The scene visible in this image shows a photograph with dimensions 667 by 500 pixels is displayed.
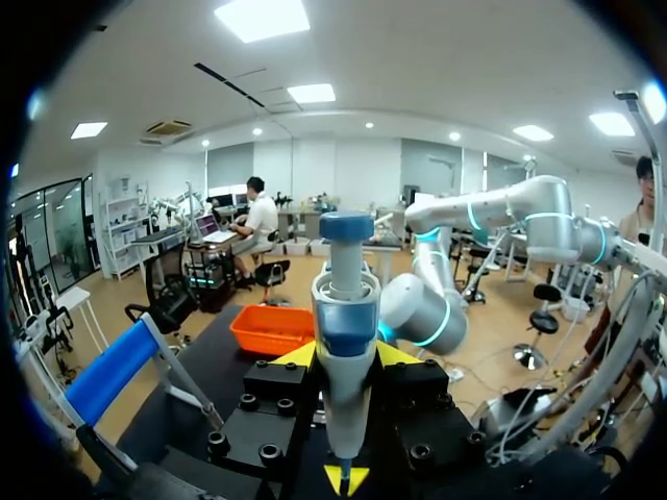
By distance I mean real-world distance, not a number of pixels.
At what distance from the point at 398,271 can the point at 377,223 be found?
127.6 cm

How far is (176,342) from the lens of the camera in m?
1.518

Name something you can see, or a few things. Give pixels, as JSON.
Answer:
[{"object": "pipette", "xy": [344, 345]}]

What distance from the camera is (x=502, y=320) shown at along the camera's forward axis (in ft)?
6.435

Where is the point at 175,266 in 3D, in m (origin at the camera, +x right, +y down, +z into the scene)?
(-1.204, 0.046, 1.259)

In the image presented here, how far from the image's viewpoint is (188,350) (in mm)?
559

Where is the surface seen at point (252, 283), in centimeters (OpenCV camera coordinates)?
(-120.3, 32.2, 276.4)

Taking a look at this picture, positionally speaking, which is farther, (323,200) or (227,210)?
(227,210)

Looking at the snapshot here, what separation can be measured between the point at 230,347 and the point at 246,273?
230.2cm

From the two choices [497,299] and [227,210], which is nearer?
[497,299]

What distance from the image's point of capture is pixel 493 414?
670mm

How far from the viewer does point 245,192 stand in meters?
5.347

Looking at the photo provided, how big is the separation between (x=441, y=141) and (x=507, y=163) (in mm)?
2199

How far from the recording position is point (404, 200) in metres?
5.193

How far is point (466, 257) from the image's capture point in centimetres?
404.0

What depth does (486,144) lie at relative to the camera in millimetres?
3784

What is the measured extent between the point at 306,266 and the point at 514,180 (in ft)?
19.491

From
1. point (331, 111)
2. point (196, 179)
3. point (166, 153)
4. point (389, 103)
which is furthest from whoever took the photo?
point (196, 179)
